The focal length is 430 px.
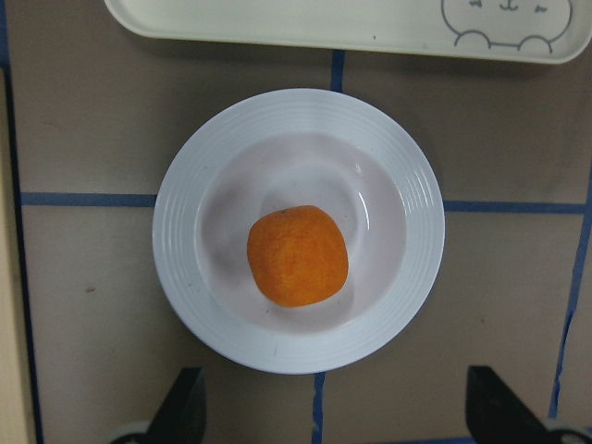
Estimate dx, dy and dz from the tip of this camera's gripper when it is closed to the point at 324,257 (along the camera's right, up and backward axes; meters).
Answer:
(0.006, 0.031, -0.161)

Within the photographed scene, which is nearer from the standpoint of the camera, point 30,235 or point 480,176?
point 30,235

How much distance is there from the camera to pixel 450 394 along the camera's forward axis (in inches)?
18.06

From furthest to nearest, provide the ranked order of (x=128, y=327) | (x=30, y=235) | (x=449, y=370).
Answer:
(x=449, y=370) > (x=128, y=327) > (x=30, y=235)

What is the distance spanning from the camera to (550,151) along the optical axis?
41.2 cm

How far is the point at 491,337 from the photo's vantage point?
45.0 centimetres

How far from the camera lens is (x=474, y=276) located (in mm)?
430

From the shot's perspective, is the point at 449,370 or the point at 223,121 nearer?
the point at 223,121

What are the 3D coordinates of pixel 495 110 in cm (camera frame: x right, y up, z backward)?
(18.0, 10.2, -39.4)

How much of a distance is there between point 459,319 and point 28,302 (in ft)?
1.327

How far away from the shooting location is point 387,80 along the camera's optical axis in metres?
0.371

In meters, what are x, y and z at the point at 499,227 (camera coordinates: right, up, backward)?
(0.196, -0.006, -0.422)

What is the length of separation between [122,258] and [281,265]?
0.498ft

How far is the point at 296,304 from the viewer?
329 millimetres

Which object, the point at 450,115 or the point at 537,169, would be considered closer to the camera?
the point at 450,115

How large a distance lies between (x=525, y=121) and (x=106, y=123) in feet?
1.225

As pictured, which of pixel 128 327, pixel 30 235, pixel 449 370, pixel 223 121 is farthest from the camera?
pixel 449 370

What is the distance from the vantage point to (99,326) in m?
0.383

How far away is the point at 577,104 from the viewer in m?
0.405

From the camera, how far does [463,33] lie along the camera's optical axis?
371 mm

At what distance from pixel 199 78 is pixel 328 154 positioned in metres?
0.124

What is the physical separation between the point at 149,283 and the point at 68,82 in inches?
6.99

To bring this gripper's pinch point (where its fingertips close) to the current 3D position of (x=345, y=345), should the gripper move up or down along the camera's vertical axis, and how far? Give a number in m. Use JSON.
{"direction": "down", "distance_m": 0.054}

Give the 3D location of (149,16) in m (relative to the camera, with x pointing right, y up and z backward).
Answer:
(-0.116, 0.158, -0.330)

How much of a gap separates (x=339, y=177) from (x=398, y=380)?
0.226 metres

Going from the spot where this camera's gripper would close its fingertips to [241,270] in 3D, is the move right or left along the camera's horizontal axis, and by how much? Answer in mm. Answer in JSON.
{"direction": "left", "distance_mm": 62}

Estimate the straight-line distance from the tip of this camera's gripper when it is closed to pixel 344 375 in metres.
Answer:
0.294
